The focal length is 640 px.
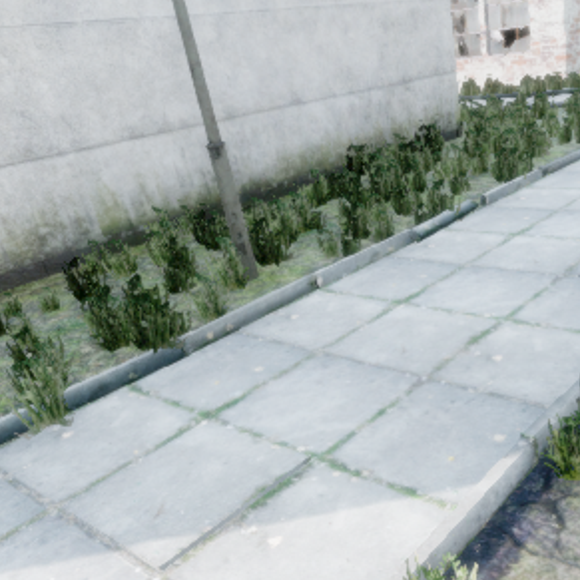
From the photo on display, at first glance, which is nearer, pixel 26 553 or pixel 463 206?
pixel 26 553

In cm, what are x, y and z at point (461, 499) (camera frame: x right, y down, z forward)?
(81, 99, 283)

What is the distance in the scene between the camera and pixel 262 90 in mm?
10265

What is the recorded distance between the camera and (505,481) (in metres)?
2.71

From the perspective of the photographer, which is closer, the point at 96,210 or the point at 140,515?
the point at 140,515

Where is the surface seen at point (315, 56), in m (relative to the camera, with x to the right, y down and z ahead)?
(0.53, -3.67, 10.89)

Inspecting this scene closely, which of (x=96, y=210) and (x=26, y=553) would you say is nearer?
(x=26, y=553)

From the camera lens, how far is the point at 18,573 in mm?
3142

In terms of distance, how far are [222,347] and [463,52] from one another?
83.2ft

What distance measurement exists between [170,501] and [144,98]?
267 inches

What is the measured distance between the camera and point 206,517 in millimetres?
3145

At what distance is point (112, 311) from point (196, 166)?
4.41m

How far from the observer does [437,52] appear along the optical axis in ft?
42.4

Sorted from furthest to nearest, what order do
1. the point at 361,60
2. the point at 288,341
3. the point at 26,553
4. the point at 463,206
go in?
the point at 361,60
the point at 463,206
the point at 288,341
the point at 26,553

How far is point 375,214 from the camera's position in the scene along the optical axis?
7.90 metres

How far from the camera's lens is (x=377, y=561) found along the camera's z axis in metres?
2.59

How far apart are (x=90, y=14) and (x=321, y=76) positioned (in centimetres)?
373

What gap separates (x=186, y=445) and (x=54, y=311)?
3.62 m

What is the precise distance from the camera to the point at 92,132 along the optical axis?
870 centimetres

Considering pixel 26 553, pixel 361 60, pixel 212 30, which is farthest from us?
pixel 361 60

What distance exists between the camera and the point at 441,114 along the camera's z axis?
13.2 meters

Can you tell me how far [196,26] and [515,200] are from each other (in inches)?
192

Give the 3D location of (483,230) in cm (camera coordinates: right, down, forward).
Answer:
(216, -66, 693)
